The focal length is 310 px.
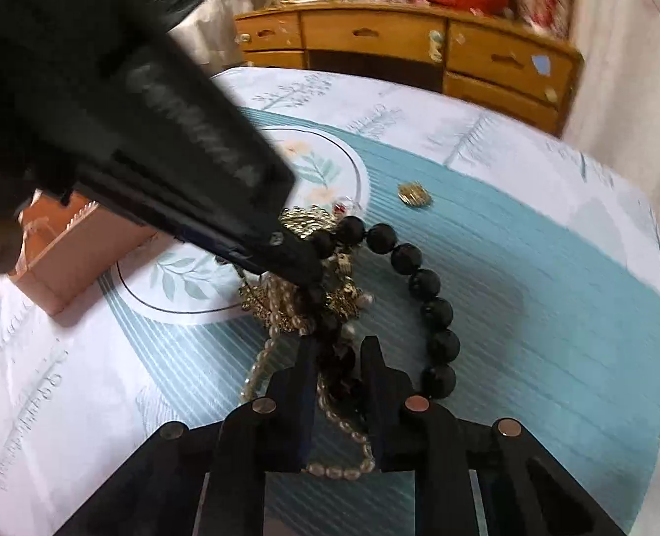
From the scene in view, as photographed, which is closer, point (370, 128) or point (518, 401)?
point (518, 401)

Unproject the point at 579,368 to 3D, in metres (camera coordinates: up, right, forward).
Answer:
(-0.052, 0.129, 0.110)

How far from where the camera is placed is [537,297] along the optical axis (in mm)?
138

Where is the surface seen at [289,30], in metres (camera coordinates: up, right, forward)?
(0.993, -0.172, 0.969)

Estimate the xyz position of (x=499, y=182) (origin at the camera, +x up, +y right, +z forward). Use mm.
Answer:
(64, 127, 195)

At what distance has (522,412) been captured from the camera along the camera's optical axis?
105 mm

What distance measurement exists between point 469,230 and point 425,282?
0.057m

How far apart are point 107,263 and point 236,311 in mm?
125

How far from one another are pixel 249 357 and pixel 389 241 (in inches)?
3.51

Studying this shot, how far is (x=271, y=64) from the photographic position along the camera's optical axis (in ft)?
3.766

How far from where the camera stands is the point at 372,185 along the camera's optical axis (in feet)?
0.645

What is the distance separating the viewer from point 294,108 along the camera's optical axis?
0.290 meters

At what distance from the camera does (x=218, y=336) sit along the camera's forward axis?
14.3 centimetres

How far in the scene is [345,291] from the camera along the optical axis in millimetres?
145

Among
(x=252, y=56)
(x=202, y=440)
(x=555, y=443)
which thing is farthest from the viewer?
(x=252, y=56)

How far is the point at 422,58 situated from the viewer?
0.792 m

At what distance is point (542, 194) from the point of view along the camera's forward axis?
0.616 ft

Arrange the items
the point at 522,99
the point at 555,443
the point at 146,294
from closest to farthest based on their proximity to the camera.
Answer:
the point at 555,443
the point at 146,294
the point at 522,99

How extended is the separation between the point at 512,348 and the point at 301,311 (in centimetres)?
10.3

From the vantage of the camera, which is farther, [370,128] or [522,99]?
[522,99]

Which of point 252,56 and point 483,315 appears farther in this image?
point 252,56

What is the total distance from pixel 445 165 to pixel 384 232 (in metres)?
0.101

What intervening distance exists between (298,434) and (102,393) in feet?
0.453
